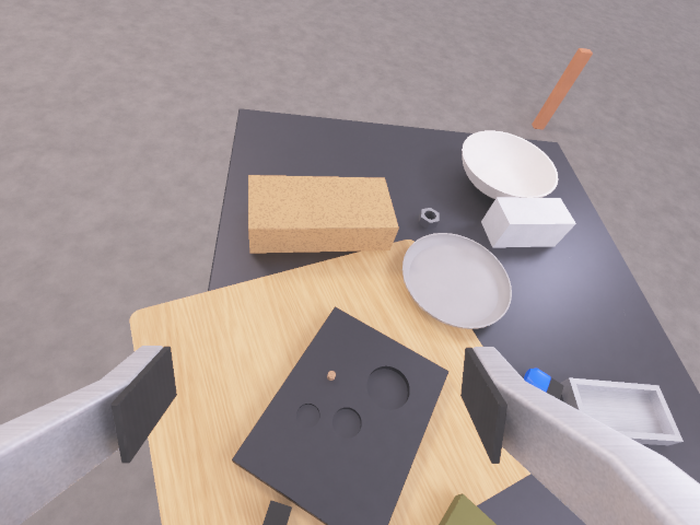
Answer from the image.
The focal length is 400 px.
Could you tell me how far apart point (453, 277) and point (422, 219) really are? 0.09 meters
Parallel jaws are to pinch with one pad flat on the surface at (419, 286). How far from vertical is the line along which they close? 0 deg
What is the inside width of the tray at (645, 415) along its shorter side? 0.05 meters
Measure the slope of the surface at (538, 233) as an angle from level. 90 deg
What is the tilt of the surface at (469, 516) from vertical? 90 deg
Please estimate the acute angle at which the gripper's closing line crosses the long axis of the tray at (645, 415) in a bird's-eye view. 1 deg
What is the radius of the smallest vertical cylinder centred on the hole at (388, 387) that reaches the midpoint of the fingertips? 0.12 meters
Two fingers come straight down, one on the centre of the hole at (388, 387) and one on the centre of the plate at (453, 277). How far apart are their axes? 0.17 meters
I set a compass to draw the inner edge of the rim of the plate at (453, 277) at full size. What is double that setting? 0.14 meters
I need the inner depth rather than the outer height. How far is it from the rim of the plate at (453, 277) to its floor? 0.01 meters
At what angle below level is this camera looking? 53 deg
